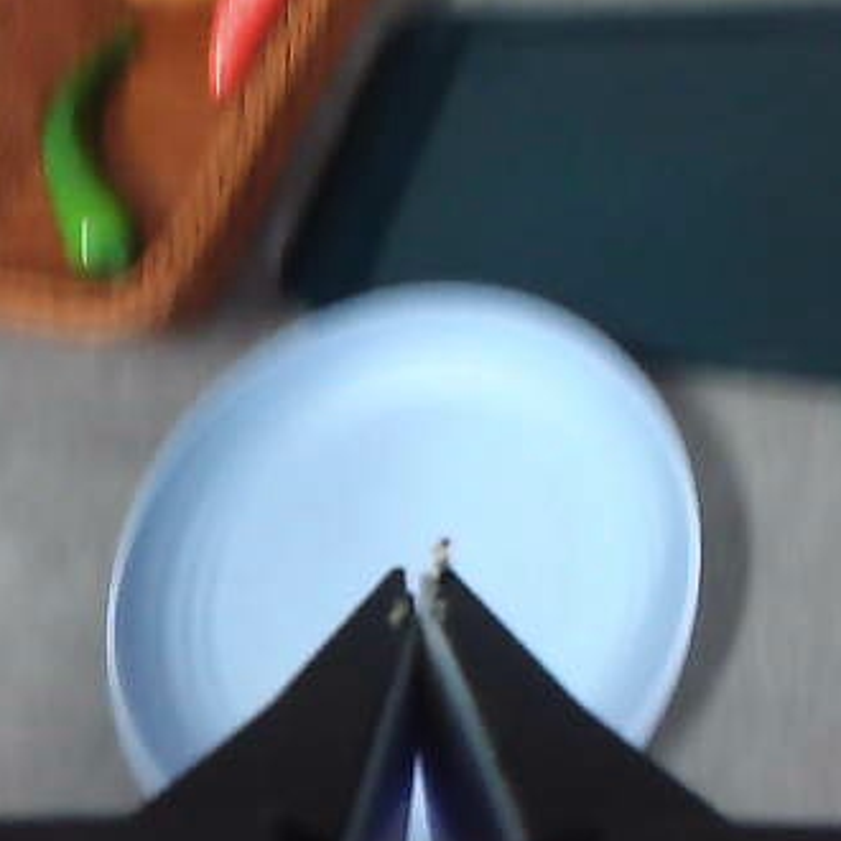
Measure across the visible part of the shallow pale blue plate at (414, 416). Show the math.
Real size ≈ 19.8 cm
Edges: (117, 554), (693, 499)
Size in the image = √((693 - 117)² + (554 - 499)²) = 579 px
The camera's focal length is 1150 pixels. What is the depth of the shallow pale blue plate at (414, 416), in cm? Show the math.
Depth = focal length · real size / size in the image = 1150 · 19.8 / 579 = 39.3 cm
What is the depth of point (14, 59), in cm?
53.4
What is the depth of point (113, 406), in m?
0.469
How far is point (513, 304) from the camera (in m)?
0.413
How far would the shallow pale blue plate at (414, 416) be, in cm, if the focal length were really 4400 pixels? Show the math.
Depth = focal length · real size / size in the image = 4400 · 19.8 / 579 = 150.5 cm
